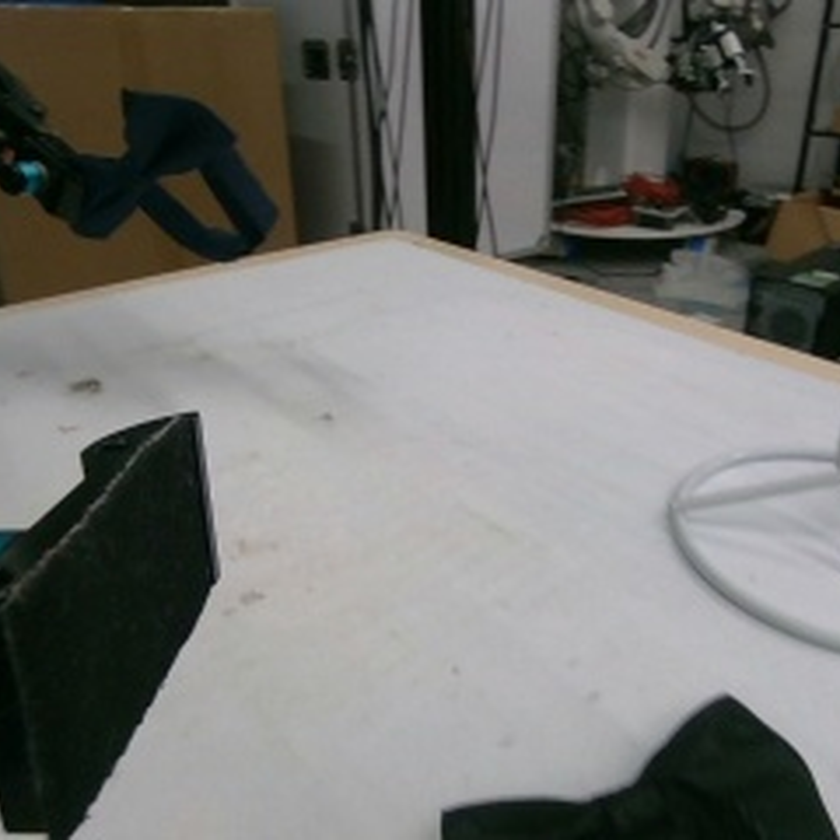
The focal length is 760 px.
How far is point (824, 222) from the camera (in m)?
2.51
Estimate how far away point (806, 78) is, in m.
3.10
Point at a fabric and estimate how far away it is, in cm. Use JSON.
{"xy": [180, 138], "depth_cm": 34.5}
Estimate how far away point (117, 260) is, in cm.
189.9
